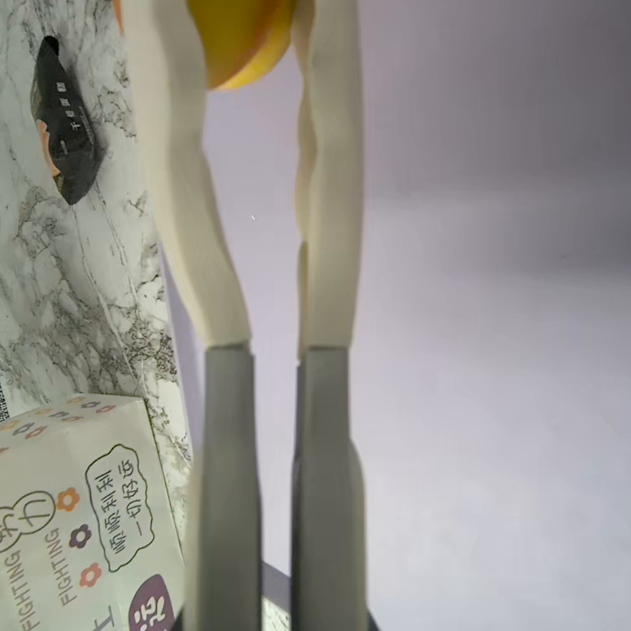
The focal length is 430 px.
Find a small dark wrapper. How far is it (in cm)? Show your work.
Pixel: (63, 123)
Endpoints: (38, 126), (87, 112)
Apparent size = sqrt((87 - 38)^2 + (126 - 112)^2) = 51 px
Real size: about 3.0 cm
Distance = focal length * real size / apparent size = 430 * 3.0 / 51 = 25.3 cm
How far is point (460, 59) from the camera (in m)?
0.121
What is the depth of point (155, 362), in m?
0.287
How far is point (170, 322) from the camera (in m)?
0.260
